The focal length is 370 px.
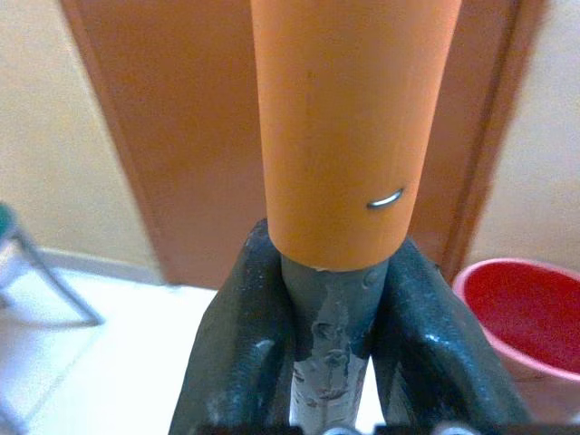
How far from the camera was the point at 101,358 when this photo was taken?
36.04 inches

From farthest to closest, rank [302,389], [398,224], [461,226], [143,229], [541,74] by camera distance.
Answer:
1. [143,229]
2. [461,226]
3. [541,74]
4. [302,389]
5. [398,224]

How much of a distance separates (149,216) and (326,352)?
0.975 metres

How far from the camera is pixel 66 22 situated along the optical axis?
69.9 centimetres

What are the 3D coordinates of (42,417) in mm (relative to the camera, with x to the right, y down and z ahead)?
(-571, 454, 833)

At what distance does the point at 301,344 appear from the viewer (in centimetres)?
7.5

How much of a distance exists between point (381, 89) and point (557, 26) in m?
0.669

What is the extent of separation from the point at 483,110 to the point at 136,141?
0.718 metres

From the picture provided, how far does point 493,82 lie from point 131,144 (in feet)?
2.441

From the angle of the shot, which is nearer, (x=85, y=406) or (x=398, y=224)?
(x=398, y=224)

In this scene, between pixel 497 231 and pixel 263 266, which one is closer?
pixel 263 266

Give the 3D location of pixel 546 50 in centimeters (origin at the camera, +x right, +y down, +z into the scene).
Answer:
(39.4, -26.0, 57.0)

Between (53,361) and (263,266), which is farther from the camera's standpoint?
(53,361)

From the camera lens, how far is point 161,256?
3.479 ft

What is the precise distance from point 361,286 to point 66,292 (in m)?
1.032

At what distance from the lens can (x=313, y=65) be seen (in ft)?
0.199

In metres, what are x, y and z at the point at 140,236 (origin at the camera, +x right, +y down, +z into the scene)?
(-0.459, 0.056, 1.098)

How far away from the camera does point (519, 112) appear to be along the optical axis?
64.1 cm

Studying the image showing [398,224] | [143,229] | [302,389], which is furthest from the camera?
[143,229]

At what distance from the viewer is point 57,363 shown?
0.916 m

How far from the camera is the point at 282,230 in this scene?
6.2cm

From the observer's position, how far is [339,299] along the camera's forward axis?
0.214 ft
